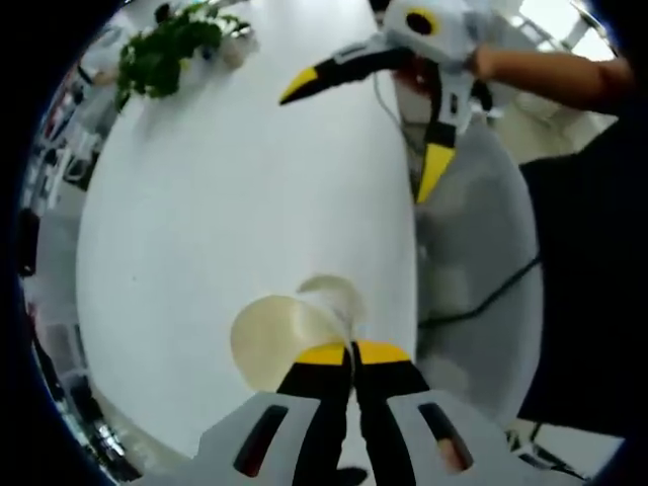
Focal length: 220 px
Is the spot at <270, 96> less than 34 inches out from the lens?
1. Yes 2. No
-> 1.
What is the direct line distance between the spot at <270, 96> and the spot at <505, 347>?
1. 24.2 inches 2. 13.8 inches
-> 1.
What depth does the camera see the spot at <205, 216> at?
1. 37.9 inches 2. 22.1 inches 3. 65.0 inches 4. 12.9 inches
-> 4.
